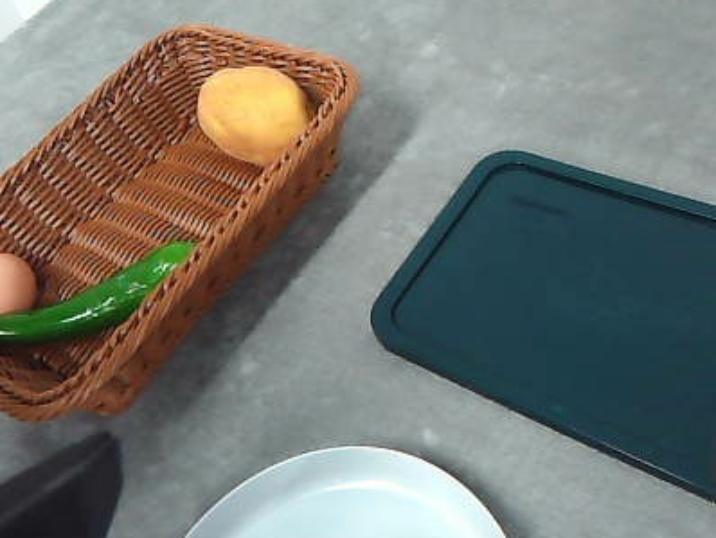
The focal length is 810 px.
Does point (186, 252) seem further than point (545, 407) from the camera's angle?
Yes

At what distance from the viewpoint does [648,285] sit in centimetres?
43.7

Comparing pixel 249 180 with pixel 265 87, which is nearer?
pixel 265 87

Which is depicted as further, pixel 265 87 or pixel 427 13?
pixel 427 13

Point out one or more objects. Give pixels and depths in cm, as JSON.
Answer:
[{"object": "green pepper", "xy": [69, 303], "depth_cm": 50.6}, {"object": "egg", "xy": [0, 285], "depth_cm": 52.2}, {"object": "dark green flat tray", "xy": [655, 317], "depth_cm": 42.3}, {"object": "orange-yellow fruit", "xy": [254, 112], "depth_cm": 52.4}]

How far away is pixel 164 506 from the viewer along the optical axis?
44.7cm

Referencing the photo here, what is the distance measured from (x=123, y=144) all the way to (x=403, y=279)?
0.250 metres

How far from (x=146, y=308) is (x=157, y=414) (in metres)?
0.073

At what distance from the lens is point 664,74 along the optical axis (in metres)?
0.535

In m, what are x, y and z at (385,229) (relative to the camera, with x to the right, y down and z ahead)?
(0.018, -0.026, 0.522)

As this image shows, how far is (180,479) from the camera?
1.487 ft

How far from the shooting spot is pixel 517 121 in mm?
549

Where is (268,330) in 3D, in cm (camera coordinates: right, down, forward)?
(-5.4, 3.7, 49.9)

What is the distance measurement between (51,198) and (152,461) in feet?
0.704

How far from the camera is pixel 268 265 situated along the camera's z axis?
0.532 meters

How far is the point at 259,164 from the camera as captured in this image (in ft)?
1.796

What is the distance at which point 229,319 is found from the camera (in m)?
0.513

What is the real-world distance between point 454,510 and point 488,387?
0.229ft
